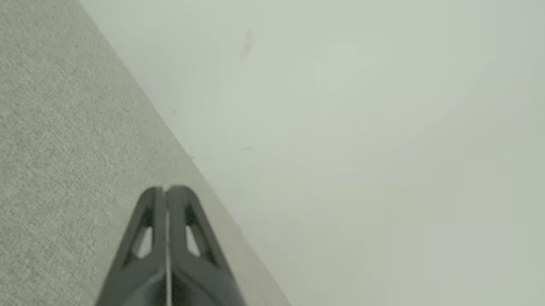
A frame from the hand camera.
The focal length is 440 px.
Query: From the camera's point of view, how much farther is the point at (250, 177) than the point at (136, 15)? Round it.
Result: Looks like 0.19 metres.
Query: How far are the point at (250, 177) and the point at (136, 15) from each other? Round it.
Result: 0.34 metres or so.
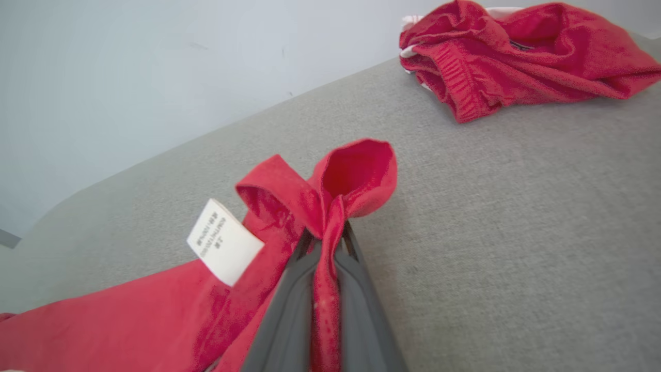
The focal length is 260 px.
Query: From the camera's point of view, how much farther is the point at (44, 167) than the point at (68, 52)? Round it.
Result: Looks like 0.23 metres.
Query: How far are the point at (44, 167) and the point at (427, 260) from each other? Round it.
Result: 1.13 metres or so.
